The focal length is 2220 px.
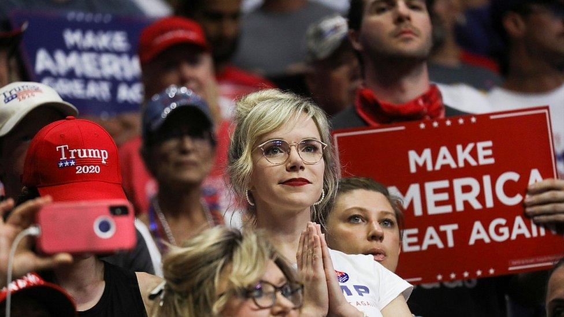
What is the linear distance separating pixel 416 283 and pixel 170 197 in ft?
9.43

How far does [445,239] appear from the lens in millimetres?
9555

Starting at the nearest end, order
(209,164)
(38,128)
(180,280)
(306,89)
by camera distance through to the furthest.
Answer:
1. (180,280)
2. (38,128)
3. (209,164)
4. (306,89)

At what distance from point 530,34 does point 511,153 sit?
2589mm

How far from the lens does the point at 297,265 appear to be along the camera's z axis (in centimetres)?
752

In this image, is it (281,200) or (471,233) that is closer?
(281,200)

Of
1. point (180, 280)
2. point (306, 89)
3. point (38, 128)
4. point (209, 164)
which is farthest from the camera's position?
point (306, 89)

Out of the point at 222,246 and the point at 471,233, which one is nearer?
the point at 222,246

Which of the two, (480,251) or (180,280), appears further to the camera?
(480,251)

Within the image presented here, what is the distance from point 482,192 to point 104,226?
12.8 ft

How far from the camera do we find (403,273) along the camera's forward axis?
30.9 ft

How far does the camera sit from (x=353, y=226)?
8859 millimetres

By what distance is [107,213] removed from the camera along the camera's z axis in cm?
597

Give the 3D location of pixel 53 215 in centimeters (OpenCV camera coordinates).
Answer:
(-61, 15, 593)

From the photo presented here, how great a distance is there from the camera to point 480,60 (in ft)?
56.5

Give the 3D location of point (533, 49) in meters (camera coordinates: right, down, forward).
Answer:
(1.38, -0.60, 12.19)

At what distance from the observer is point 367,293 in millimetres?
7945

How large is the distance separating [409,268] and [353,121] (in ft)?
4.22

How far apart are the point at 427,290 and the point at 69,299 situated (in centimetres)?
355

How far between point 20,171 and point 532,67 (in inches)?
162

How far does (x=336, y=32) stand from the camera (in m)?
13.5

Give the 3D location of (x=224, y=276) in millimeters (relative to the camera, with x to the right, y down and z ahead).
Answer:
(-175, 358, 6750)

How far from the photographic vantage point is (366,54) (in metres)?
11.1
